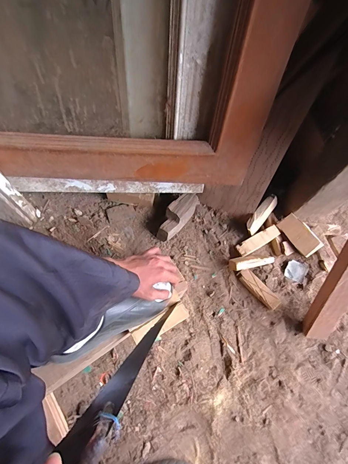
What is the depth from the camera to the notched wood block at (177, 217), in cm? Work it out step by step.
Edge pixels: (195, 193), (156, 238)
Physical size across the line of sight ≈ 16.8 cm
Apparent size = √((195 − 156)² + (238 − 193)²) = 60 px
Focal length ≈ 270 px
Depth = focal length × physical size / apparent size = 270 × 16.8 / 60 = 75.6 cm
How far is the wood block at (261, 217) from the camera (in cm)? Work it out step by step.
Edge pixels: (276, 196), (248, 231)
Physical size across the line of sight ≈ 12.9 cm
Apparent size = √((276 − 248)² + (231 − 196)²) = 45 px
Depth = focal length × physical size / apparent size = 270 × 12.9 / 45 = 77.4 cm
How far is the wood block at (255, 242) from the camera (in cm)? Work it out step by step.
Edge pixels: (238, 252), (278, 229)
Physical size across the line of sight ≈ 13.2 cm
Apparent size = √((278 − 238)² + (252 − 229)²) = 46 px
Depth = focal length × physical size / apparent size = 270 × 13.2 / 46 = 77.5 cm
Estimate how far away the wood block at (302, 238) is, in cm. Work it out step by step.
Edge pixels: (284, 218), (315, 252)
Physical size across the line of sight ≈ 13.0 cm
Apparent size = √((315 − 284)² + (252 − 218)²) = 46 px
Depth = focal length × physical size / apparent size = 270 × 13.0 / 46 = 76.3 cm
